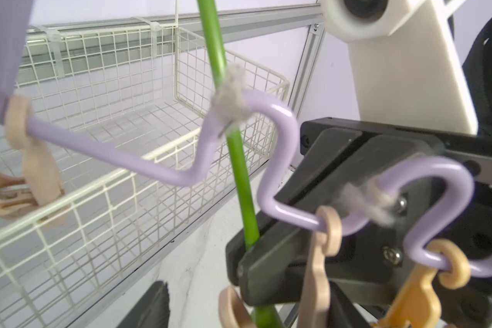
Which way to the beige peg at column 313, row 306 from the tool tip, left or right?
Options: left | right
right
